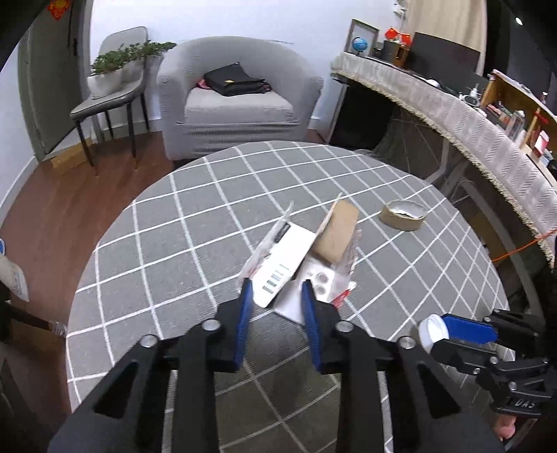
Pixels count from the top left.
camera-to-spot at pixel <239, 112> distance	78 centimetres
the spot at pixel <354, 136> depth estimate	138 centimetres
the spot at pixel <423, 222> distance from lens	22 centimetres
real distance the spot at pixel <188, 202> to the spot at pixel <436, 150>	142 centimetres
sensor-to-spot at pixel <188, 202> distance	17 centimetres
